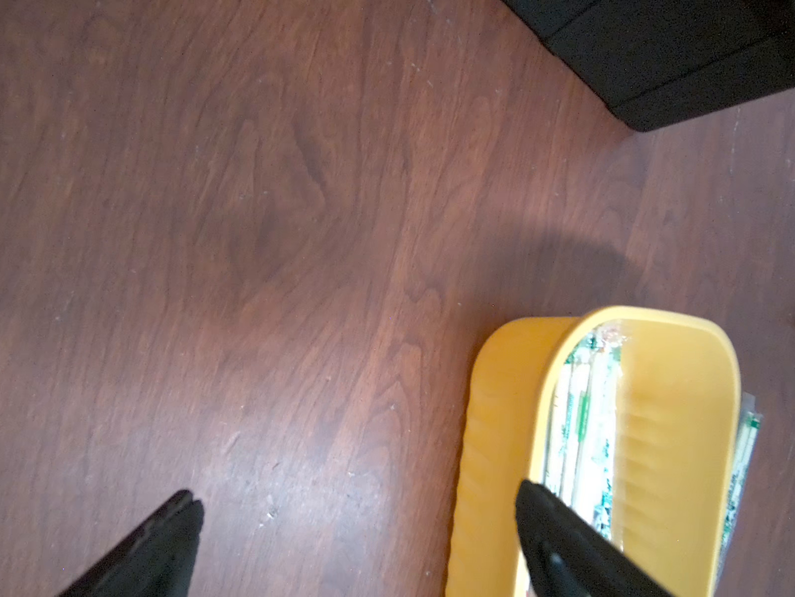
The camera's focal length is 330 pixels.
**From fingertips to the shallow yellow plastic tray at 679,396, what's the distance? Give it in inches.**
9.7 inches

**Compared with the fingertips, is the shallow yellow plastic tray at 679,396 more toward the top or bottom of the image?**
Top

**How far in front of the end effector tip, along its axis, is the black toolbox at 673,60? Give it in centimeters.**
16.2 centimeters

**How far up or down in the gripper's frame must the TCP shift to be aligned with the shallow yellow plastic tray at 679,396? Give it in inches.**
Down 2.6 inches

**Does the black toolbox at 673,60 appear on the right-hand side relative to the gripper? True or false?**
True

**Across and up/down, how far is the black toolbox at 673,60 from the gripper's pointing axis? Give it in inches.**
Right 6.8 inches and up 4.6 inches

